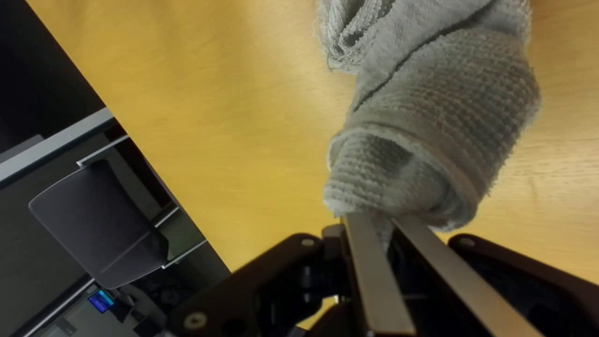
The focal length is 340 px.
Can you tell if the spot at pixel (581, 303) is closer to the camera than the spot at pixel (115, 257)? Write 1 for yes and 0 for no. 1
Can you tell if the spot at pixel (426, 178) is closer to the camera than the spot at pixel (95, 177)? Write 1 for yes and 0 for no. 1
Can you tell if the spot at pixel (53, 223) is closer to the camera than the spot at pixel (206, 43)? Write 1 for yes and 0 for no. 0
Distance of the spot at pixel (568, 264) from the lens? Approximately 13.4 inches
